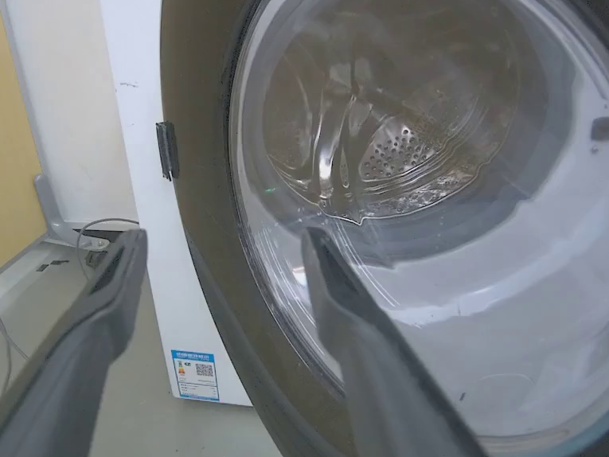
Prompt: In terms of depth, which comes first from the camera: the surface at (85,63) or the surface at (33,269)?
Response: The surface at (85,63)

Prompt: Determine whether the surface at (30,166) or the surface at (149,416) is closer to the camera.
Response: The surface at (149,416)

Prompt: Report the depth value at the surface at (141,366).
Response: 28 in

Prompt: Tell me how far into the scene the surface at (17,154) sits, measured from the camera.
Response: 34 in

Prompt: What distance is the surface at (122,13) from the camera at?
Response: 14 in

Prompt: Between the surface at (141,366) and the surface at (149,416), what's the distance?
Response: 5 in

